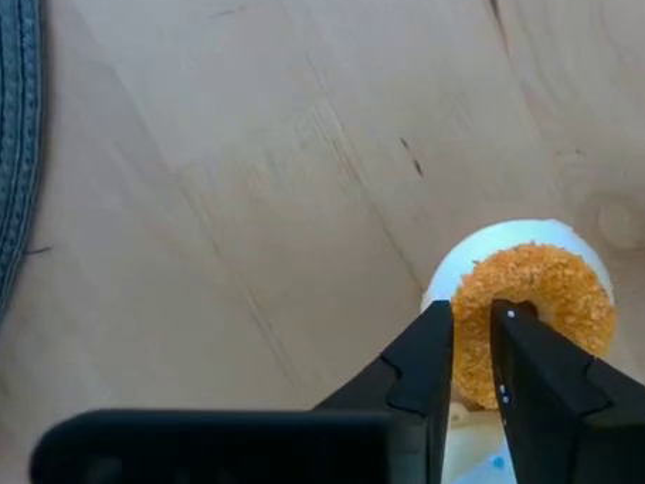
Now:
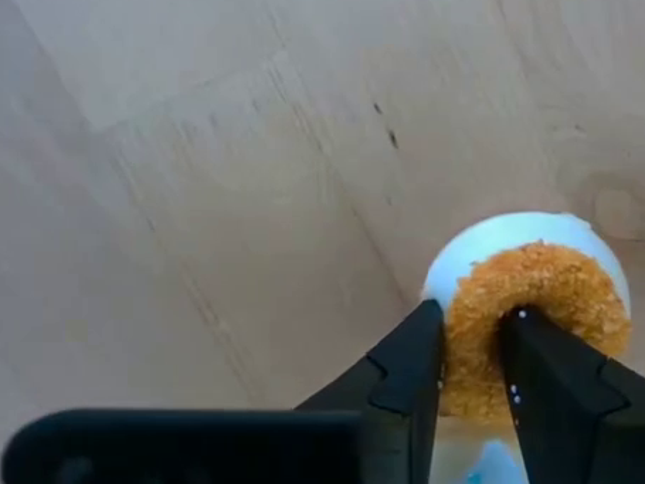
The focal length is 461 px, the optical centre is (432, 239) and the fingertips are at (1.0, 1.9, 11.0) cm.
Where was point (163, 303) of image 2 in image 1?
[222, 308]
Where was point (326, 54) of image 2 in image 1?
[361, 100]
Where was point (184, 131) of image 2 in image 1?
[245, 168]
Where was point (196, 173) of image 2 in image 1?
[253, 201]
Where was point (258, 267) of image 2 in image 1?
[303, 277]
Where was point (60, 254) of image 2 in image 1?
[139, 269]
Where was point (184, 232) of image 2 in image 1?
[242, 249]
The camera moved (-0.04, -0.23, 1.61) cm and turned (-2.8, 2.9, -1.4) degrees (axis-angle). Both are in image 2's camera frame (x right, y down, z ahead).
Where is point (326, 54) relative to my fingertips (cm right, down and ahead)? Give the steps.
Same point in image 1: (361, 100)
Lens distortion: small
Without the rotation = (361, 100) rotated by (2.8, -2.9, 1.4) degrees = (339, 72)
Parallax in y = 72 - 54 = 18 px
Pixels from centre = 72 - 239 = -167 px
Depth = (focal length * move down - pixels from centre * move ahead) / parallax = (461 * (-0.23) - (-167) * 1.61) / 18 = (-106.03 - (-268.87)) / 18 = 162.84 / 18 = 9.0 cm
Right of the camera = (x - centre x) * depth / focal length = (326 - 432) * 9.0 / 461 = -2.1 cm
Down from the camera = (y - centre y) * depth / focal length = (54 - 239) * 9.0 / 461 = -3.6 cm
From the fingertips = (right, down, depth) - fingertips = (-2.1, -3.6, 9.0) - (1.0, 1.9, 11.0) = (-3.1, -5.5, -2.0) cm
Is that point where the fingertips would close? no
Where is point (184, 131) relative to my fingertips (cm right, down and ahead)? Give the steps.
Same point in image 1: (245, 168)
Lens distortion: small
Without the rotation = (245, 168) rotated by (2.8, -2.9, 1.4) degrees = (218, 138)
Parallax in x = 218 - 184 = 34 px
Pixels from centre = 218 - 432 = -214 px
Depth = (focal length * move right - pixels from centre * move ahead) / parallax = (461 * (-0.04) - (-214) * 1.61) / 34 = (-18.44 - (-344.54)) / 34 = 326.1 / 34 = 9.6 cm
Right of the camera = (x - centre x) * depth / focal length = (184 - 432) * 9.6 / 461 = -5.2 cm
Down from the camera = (y - centre y) * depth / focal length = (131 - 239) * 9.6 / 461 = -2.2 cm
From the fingertips = (right, down, depth) - fingertips = (-5.2, -2.2, 9.6) - (1.0, 1.9, 11.0) = (-6.2, -4.1, -1.4) cm
Is that point where the fingertips would close? no
